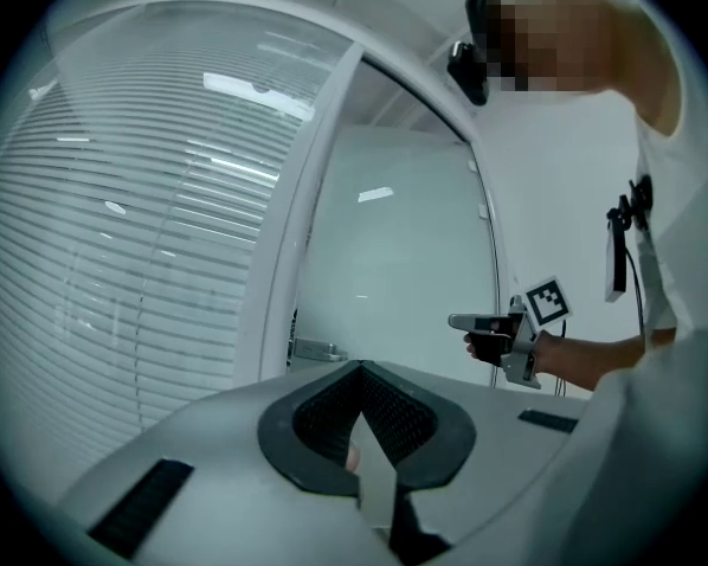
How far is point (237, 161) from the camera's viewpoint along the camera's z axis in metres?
0.231

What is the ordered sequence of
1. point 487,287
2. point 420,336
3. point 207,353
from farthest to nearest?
point 487,287
point 420,336
point 207,353

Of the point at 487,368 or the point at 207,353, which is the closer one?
the point at 207,353

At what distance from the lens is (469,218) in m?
0.681

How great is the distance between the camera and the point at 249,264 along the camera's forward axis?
235 millimetres

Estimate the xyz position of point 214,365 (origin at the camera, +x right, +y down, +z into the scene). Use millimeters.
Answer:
(-197, 119, 205)

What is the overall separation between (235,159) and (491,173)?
1.378 meters

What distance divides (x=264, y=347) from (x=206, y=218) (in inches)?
8.26

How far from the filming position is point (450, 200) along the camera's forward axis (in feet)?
2.154

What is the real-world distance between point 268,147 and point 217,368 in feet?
1.224

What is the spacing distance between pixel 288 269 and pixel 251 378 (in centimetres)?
17.2

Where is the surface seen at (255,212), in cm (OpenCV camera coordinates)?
(-15.3, -10.8, 24.3)

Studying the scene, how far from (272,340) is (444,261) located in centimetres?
57.7

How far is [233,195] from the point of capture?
23.0cm

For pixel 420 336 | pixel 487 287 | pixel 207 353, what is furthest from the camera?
pixel 487 287

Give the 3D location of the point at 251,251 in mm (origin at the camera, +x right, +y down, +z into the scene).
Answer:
(-149, -45, 238)

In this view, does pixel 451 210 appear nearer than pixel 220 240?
No

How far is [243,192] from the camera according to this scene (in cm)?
23.6

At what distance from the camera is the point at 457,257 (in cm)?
61.2

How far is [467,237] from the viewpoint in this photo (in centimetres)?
65.1

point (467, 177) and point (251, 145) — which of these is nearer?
point (251, 145)

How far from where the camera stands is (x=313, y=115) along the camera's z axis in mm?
298

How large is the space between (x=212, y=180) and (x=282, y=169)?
0.117 m
